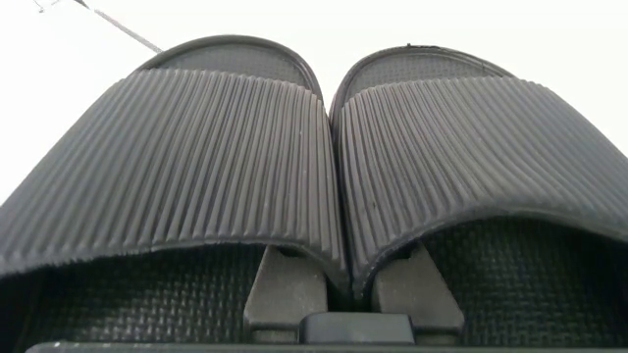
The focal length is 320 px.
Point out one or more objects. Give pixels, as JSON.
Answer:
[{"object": "black slippers", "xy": [217, 156]}]

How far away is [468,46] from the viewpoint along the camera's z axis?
0.303 metres

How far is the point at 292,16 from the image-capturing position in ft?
1.061

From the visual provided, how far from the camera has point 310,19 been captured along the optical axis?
325mm
